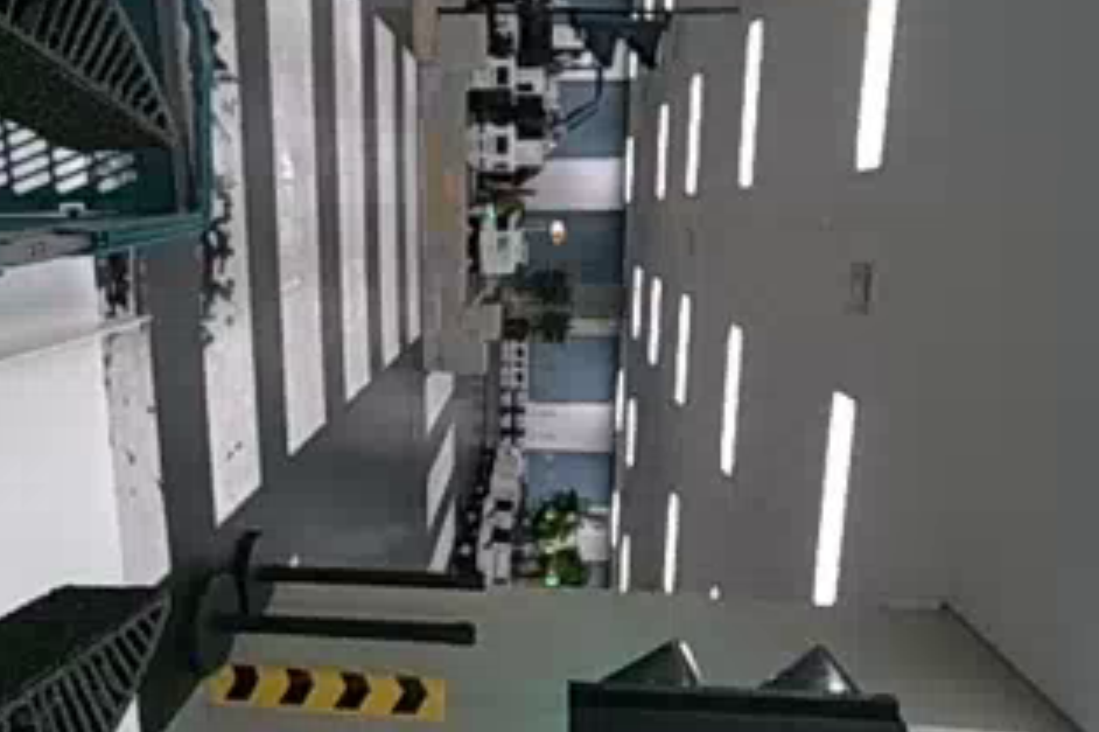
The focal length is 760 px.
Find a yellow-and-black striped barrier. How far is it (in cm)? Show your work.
Position in the image: (271, 688)
Opposite edges: (208, 681), (441, 701)
Size in the image = sqrt((441 - 208)^2 + (701 - 681)^2) = 234 px
Actual size ≈ 77.9 cm
Distance = focal length * actual size / size in the image = 760 * 77.9 / 234 = 253.0 cm
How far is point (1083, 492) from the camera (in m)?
2.248
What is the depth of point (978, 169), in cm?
283.3
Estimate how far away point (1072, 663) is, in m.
2.268
